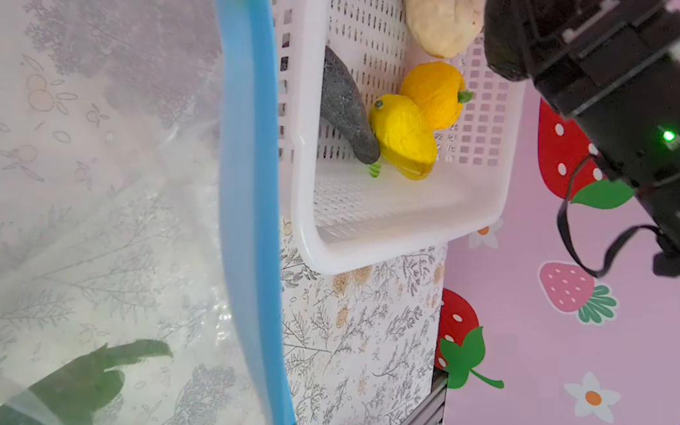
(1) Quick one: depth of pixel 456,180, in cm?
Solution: 47.7 centimeters
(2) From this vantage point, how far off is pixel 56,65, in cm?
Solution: 19.3 centimeters
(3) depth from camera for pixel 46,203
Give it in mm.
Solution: 199 millimeters
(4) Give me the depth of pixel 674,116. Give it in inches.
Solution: 10.1 inches
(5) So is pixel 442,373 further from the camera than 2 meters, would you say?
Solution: no
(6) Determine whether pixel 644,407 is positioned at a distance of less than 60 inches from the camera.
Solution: yes
